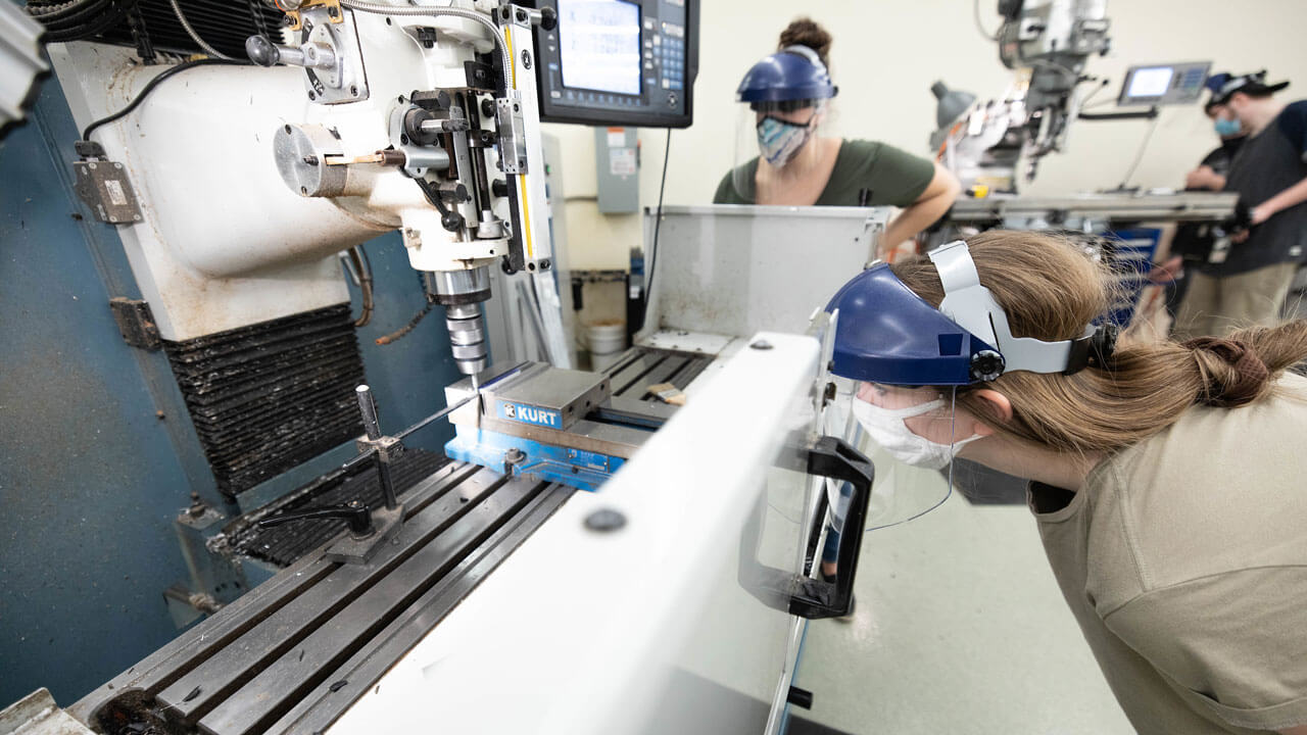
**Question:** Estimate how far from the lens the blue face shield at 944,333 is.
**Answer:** 0.595 m

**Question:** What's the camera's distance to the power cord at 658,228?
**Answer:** 1.356 m

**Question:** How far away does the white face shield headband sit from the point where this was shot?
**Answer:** 0.598 m

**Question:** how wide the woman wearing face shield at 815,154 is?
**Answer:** 0.513 m

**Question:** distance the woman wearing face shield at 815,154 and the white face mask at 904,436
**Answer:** 0.861 m

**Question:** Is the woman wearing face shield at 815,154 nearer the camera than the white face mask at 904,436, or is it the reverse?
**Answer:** The white face mask

